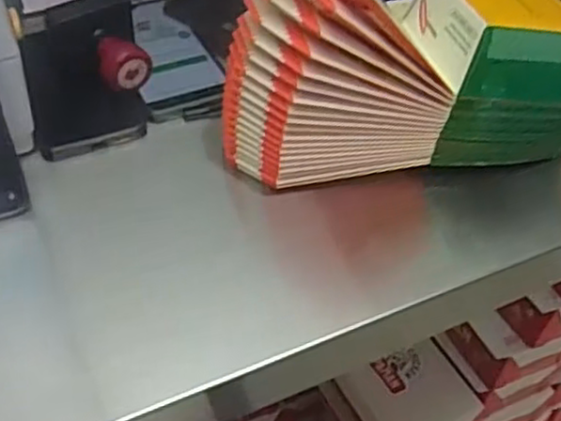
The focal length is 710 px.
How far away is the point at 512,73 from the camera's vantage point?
17.61 inches

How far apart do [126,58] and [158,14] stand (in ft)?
0.417

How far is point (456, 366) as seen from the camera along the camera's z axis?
29.58 inches

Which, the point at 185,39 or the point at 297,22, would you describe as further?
the point at 185,39

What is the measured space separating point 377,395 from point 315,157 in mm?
357

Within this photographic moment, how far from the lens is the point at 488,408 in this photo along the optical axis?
2.478 feet

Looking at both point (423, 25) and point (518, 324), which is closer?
point (423, 25)

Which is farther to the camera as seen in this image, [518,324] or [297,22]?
[518,324]

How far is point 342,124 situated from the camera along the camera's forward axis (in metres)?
0.461

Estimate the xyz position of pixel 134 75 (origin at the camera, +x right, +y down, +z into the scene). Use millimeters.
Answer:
(-111, -103, 550)

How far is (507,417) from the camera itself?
2.652 feet

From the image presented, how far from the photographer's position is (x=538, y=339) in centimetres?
68.8

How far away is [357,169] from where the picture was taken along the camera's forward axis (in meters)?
0.497

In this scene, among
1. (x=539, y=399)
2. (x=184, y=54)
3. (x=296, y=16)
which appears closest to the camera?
(x=296, y=16)

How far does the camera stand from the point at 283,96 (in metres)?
0.444

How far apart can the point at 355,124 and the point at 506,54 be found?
0.104 metres

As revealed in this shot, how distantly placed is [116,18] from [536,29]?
0.321m

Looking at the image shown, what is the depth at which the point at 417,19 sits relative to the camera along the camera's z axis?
1.686 feet

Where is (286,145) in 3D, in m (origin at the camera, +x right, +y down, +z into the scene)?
(0.004, -0.042, 0.461)

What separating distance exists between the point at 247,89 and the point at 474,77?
145 mm

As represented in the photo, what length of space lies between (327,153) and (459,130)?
0.292 ft

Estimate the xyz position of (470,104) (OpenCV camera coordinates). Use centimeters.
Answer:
(12.3, -6.9, 45.9)

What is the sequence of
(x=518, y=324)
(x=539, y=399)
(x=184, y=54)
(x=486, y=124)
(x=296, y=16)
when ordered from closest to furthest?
1. (x=296, y=16)
2. (x=486, y=124)
3. (x=184, y=54)
4. (x=518, y=324)
5. (x=539, y=399)
